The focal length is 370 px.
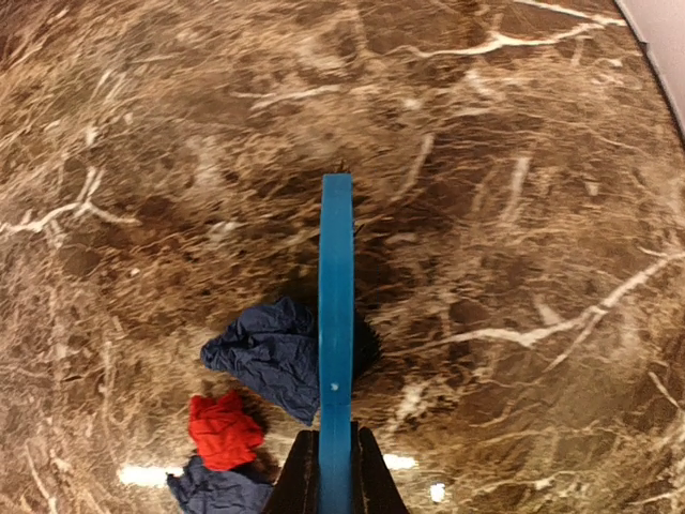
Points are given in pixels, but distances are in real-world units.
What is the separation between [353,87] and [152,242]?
136 mm

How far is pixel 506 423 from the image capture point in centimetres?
15.6

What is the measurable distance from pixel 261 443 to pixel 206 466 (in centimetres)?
3.1

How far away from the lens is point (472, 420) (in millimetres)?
158

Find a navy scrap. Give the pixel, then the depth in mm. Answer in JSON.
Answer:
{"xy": [262, 354], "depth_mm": 154}

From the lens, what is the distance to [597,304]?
0.522 ft

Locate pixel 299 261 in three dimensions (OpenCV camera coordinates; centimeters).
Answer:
(-1.6, 0.2, 17.3)

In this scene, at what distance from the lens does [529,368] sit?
159 mm

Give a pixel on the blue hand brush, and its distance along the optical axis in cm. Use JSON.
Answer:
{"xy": [334, 278], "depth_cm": 8.2}

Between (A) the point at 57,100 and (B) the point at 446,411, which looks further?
(A) the point at 57,100

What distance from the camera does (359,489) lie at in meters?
0.07

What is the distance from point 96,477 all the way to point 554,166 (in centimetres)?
32.5

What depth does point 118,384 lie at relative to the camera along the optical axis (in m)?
0.17

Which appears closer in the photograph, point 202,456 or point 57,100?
point 202,456

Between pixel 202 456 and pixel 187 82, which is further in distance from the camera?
pixel 187 82

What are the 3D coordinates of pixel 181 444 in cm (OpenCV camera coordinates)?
(-8.0, 9.9, 16.7)

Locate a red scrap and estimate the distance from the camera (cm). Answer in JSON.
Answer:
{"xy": [223, 429], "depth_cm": 14.3}

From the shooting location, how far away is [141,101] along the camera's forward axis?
19.2 centimetres

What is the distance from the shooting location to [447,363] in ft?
0.53

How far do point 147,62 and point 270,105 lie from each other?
0.326ft
